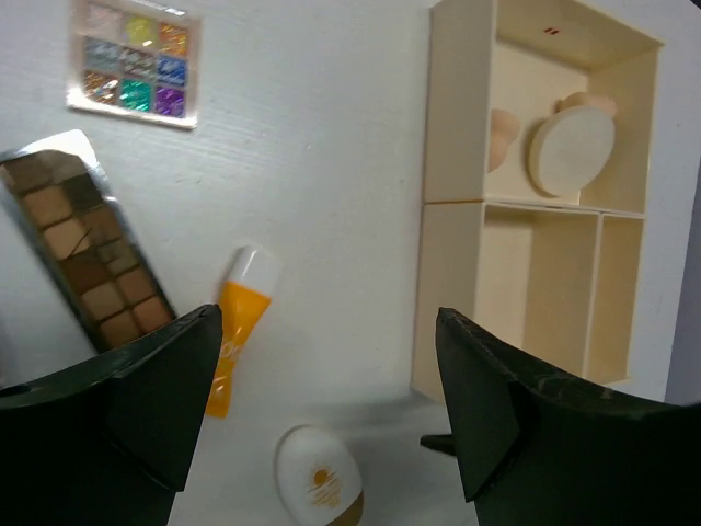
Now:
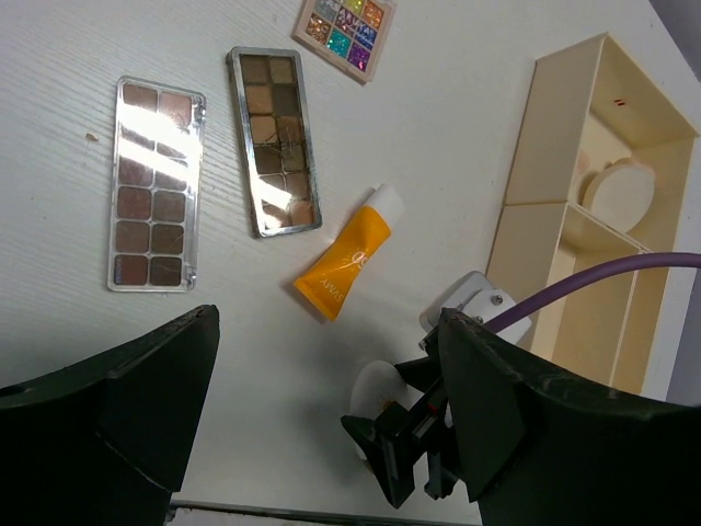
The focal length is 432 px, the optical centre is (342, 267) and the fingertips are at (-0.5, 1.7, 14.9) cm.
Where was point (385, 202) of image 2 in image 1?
[250, 271]
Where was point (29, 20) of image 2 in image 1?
out of view
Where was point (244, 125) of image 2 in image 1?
[37, 244]
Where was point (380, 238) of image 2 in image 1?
[255, 313]
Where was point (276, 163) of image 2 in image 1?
[98, 272]
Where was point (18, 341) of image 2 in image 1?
out of view
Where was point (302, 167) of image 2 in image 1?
[135, 261]
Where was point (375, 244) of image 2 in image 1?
[249, 323]
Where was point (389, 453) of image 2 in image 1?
out of view
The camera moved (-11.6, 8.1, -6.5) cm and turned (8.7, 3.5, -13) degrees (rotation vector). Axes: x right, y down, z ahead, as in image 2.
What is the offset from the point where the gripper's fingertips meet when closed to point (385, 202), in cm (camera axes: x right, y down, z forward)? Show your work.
Match in image 1: (250, 271)
Lens distortion: small
Without the rotation = (250, 271) rotated by (-8.7, -3.5, 13) degrees = (215, 313)
Disparity in x = 215 − 385 = -170 px
Pixels from centre = 215 − 342 = -127 px
Depth = (focal length × move right − pixels from centre × move ahead) ÷ disparity = (432 × (-11.6) − (-127) × (-6.5)) ÷ (-170) = (-5011.2 − 825.5) ÷ (-170) = -5836.7 ÷ (-170) = 34.3 cm
Right of the camera = (x − centre x) × depth ÷ focal length = (385 − 342) × 34.3 ÷ 432 = 3.4 cm
Down from the camera = (y − centre y) × depth ÷ focal length = (202 − 267) × 34.3 ÷ 432 = -5.2 cm
Offset = (right, down, depth) − fingertips = (3.4, -5.2, 34.3) − (-0.5, 1.7, 14.9) = (3.9, -6.9, 19.4) cm
Is that point where the fingertips would close? no
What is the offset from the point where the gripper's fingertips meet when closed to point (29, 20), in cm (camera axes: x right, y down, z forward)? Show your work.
Match in image 1: out of view, so can't triangulate
Depth by eye ≈ 23.6 cm
Right of the camera ≈ -17.3 cm
Down from the camera ≈ -13.7 cm
Offset = (right, down, depth) − fingertips = (-17.3, -13.7, 23.6) − (-0.5, 1.7, 14.9) = (-16.8, -15.4, 8.7) cm
Is that point where the fingertips would close? no
